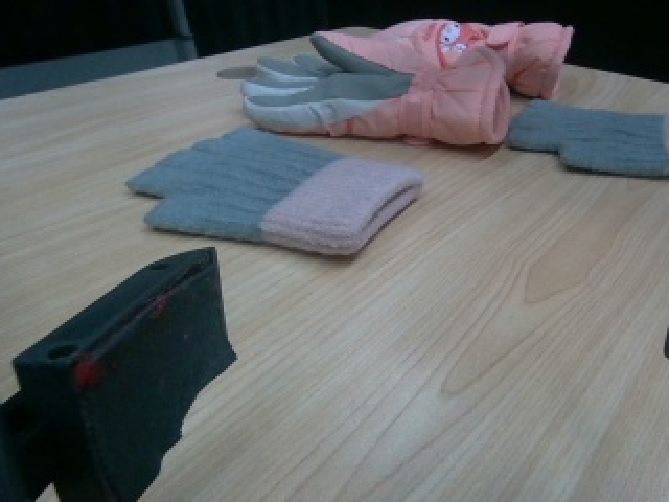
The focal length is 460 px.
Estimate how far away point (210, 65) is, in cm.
48.9
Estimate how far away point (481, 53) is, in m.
0.32
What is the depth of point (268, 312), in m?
0.18
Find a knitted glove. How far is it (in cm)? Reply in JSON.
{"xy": [345, 99], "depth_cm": 30.9}
